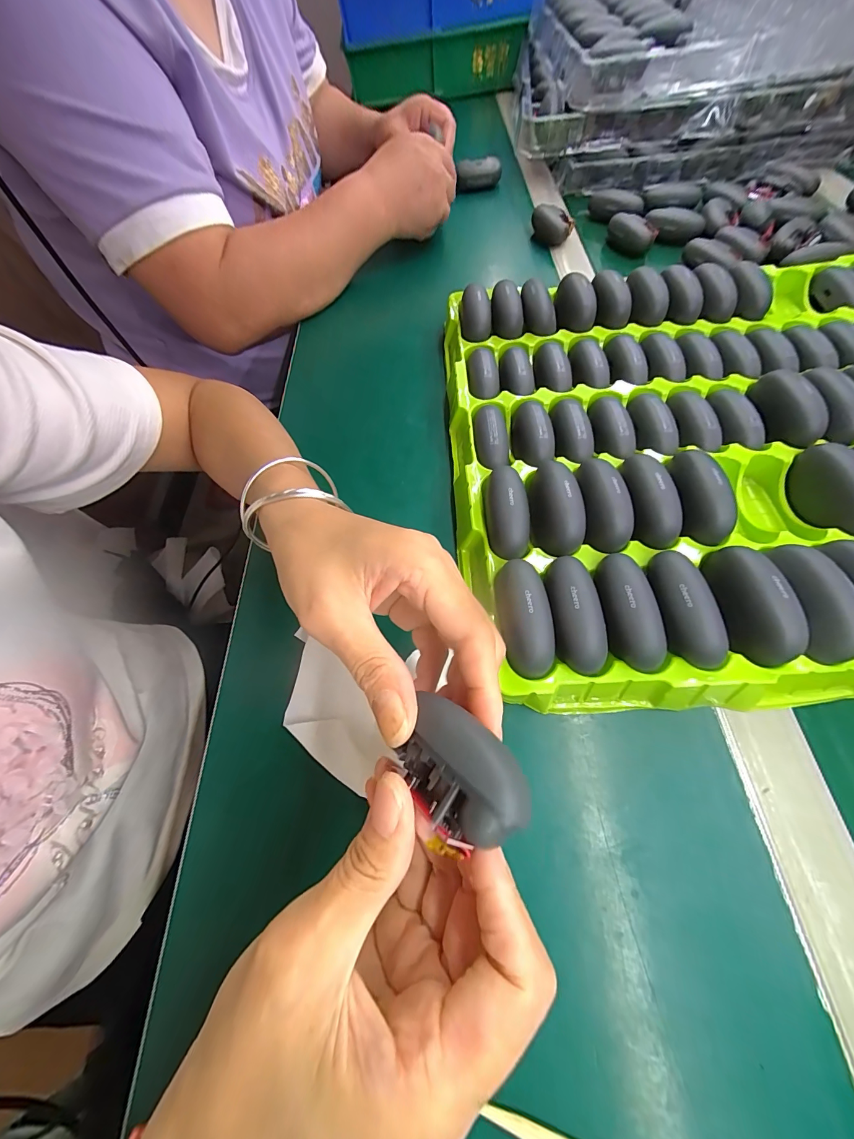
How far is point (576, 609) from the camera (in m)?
0.195
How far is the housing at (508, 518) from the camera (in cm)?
24.4
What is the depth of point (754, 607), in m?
0.192
